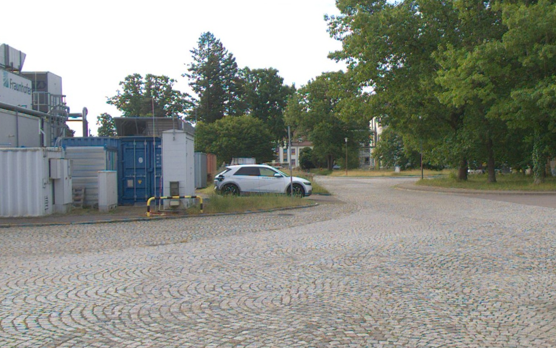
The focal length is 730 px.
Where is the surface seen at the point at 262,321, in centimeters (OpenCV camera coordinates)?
(-16, 144, 751)

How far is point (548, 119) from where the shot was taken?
37465 mm

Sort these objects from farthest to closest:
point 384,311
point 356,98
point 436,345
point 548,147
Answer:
point 356,98 > point 548,147 > point 384,311 > point 436,345

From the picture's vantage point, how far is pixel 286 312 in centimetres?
794

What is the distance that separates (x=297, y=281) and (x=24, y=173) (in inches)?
611

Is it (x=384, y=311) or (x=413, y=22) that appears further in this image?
(x=413, y=22)

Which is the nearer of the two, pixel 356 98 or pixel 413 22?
pixel 413 22

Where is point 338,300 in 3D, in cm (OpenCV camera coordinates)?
(71, 140, 846)

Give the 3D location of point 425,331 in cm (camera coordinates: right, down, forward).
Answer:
(140, 143, 685)

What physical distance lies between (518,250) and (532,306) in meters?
5.22

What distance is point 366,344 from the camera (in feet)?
21.1

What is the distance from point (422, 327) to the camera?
713 cm

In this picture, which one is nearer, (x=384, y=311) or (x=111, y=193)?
(x=384, y=311)

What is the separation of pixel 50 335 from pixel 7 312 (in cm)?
150

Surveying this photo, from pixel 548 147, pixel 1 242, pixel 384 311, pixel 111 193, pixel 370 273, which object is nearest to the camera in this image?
pixel 384 311

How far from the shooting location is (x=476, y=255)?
12768 millimetres

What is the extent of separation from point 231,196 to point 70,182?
6744 mm

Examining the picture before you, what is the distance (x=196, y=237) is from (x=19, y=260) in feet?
17.9

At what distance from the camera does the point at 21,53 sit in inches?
1218

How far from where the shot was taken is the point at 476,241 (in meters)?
14.8

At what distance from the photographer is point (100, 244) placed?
17.4m

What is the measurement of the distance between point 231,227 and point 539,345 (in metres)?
15.3

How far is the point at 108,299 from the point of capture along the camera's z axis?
8694 millimetres
